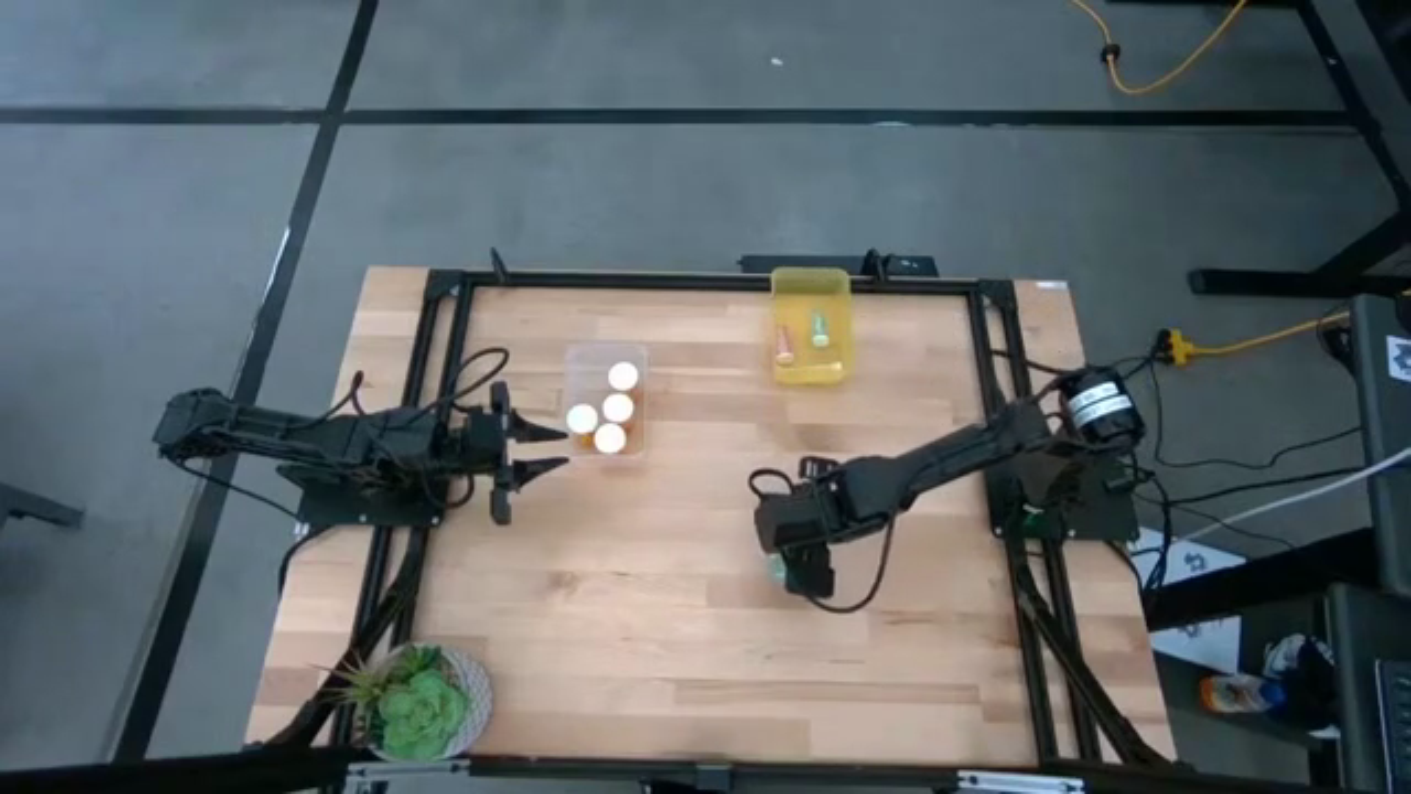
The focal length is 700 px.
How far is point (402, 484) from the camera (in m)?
0.919
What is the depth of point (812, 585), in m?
0.898
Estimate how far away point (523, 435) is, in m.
0.921
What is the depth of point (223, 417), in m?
0.848
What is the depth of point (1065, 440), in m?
0.665
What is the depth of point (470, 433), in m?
0.828
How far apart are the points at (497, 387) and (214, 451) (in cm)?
37.4
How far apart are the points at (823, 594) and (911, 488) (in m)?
0.237
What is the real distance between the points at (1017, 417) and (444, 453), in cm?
65.3
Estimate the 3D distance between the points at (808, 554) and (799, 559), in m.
0.013
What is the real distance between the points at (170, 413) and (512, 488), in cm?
44.4
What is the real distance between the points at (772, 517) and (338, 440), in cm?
53.5
